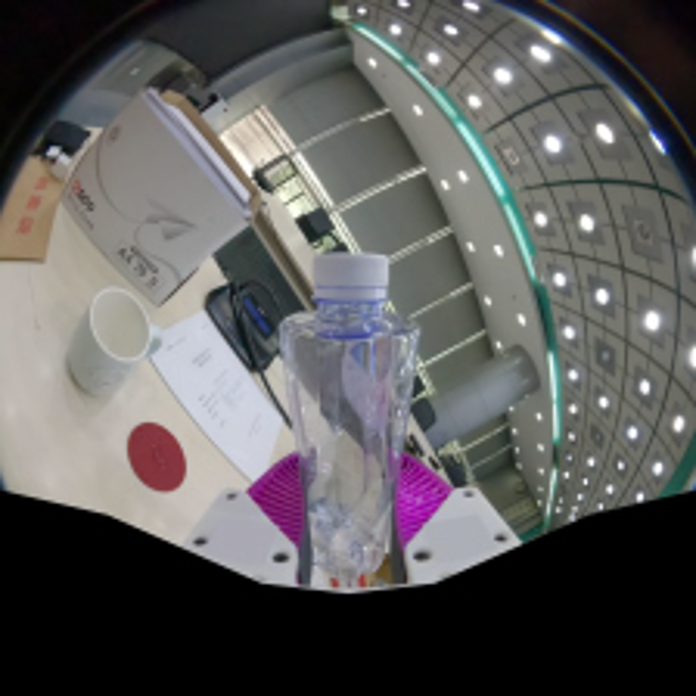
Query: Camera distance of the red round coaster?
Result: About 9.7 inches.
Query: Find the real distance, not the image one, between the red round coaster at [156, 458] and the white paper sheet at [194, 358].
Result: About 7.9 inches.
